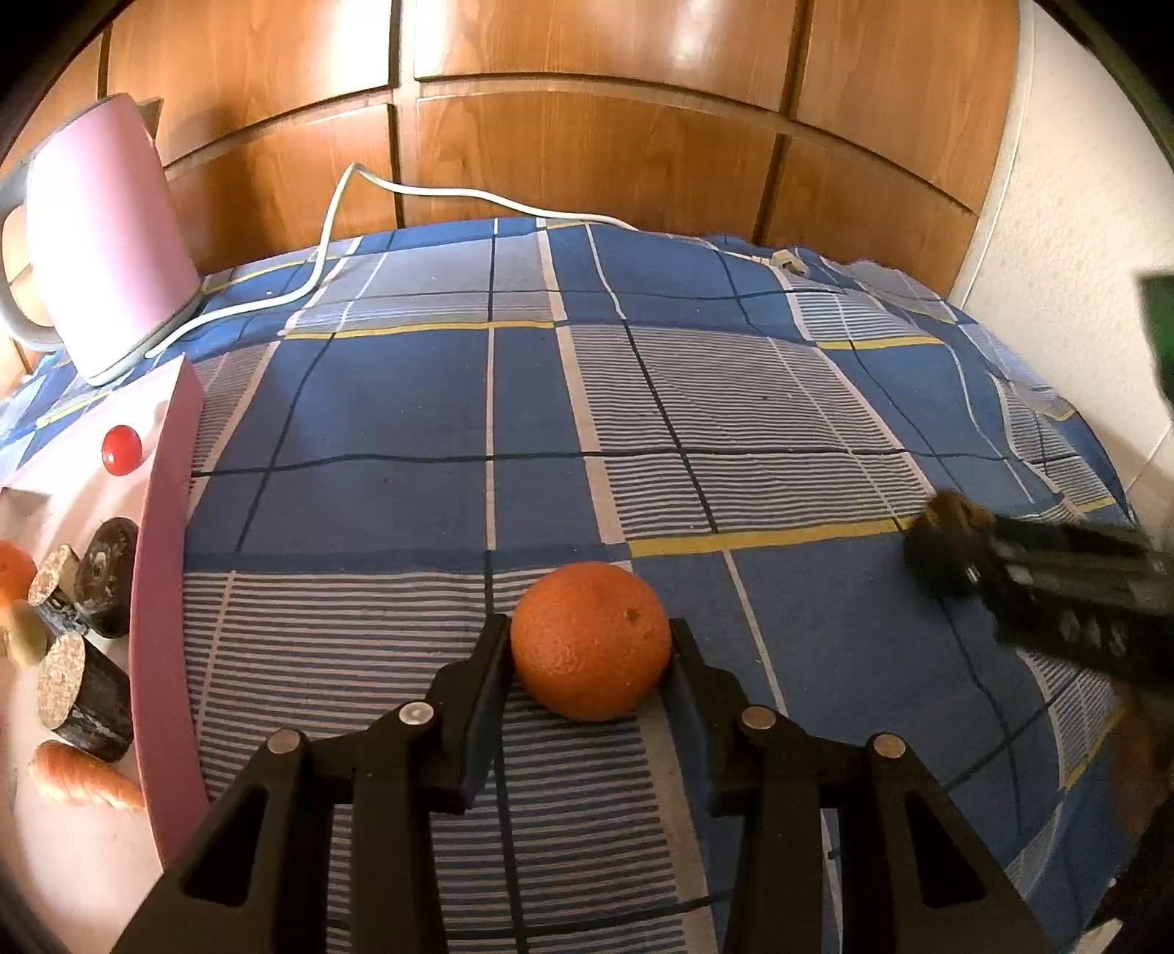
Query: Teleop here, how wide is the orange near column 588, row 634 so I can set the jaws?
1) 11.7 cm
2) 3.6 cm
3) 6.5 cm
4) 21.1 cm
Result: 2
